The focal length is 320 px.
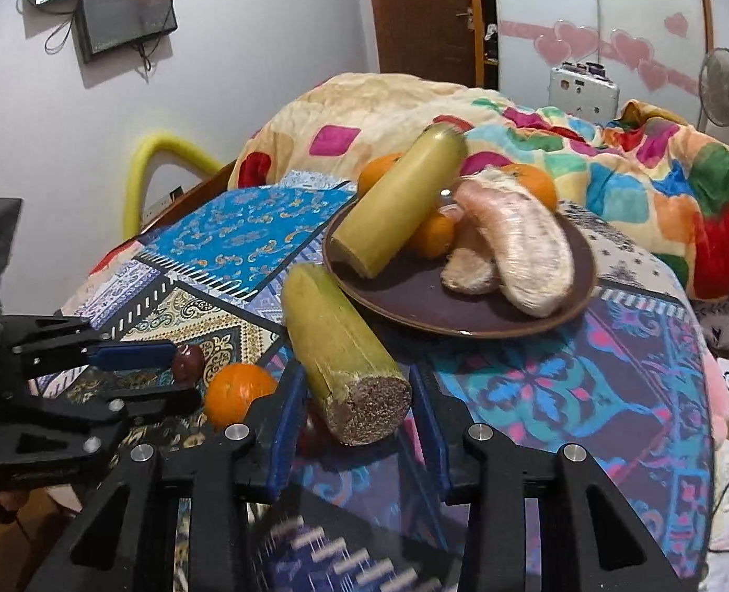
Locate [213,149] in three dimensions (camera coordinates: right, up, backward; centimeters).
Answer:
(-69.0, 67.5, -126.0)

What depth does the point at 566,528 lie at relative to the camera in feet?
0.144

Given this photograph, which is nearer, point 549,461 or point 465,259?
point 549,461

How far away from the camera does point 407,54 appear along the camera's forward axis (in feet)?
6.721

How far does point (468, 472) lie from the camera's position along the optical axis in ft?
0.216

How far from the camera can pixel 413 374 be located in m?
0.109

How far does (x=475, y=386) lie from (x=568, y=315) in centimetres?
6.2

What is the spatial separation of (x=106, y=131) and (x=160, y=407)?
1.233 meters

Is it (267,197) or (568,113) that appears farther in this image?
(568,113)

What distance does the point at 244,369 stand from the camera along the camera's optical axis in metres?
0.137

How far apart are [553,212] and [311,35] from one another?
6.997 ft

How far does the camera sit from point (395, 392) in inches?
4.38

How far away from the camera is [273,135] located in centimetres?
64.2

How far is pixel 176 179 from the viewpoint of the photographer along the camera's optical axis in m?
1.140

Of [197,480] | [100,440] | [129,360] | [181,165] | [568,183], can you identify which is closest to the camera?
[197,480]

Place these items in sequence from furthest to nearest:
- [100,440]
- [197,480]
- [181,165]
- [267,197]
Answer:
1. [181,165]
2. [267,197]
3. [100,440]
4. [197,480]

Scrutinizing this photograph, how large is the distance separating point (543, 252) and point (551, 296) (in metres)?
0.027

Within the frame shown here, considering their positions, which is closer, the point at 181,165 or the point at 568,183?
the point at 568,183

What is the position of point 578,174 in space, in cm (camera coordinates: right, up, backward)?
(32.8, 18.4, -39.0)

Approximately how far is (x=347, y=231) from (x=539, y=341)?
126mm

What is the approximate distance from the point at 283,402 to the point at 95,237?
1.257 meters

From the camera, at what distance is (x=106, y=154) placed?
2.650ft

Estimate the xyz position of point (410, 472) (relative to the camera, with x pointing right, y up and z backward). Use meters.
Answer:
(0.020, -0.074, -0.121)
